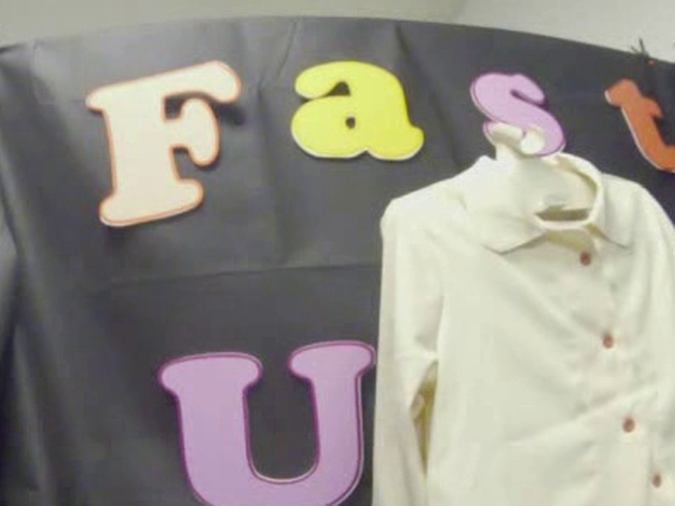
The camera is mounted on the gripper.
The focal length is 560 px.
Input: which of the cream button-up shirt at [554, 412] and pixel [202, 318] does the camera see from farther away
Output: Pixel [202, 318]
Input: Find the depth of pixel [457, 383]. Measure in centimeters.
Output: 47.4 centimeters
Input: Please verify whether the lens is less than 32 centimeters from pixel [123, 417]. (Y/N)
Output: N
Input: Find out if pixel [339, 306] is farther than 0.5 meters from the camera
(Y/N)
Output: Y
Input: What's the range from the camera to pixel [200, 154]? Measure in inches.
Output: 34.3 inches
